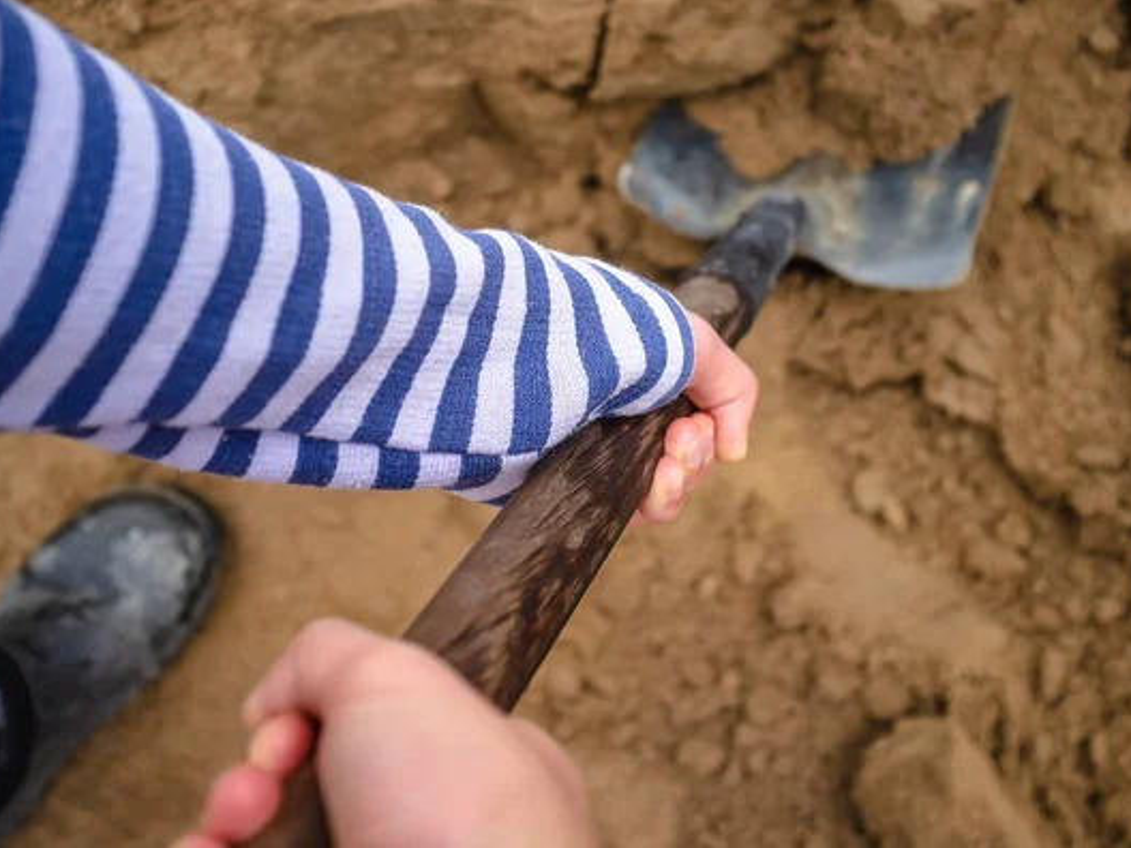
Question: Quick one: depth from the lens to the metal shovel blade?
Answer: 25.7 inches

